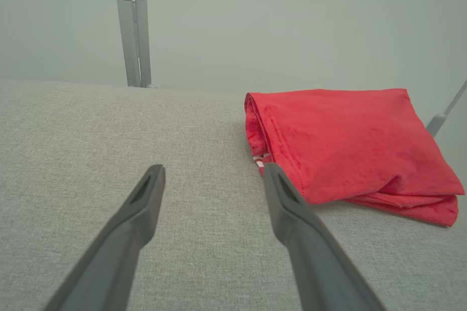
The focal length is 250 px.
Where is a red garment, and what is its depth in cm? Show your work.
Pixel: (346, 138)
Edge pixels: (246, 128), (444, 160)
Apparent size = √((444 − 246)² + (160 − 128)²) = 201 px
True size ≈ 20.3 cm
Depth = focal length × true size / apparent size = 250 × 20.3 / 201 = 25.2 cm
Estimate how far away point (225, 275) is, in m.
0.186
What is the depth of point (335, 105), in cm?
27.7
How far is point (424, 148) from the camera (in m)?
0.241
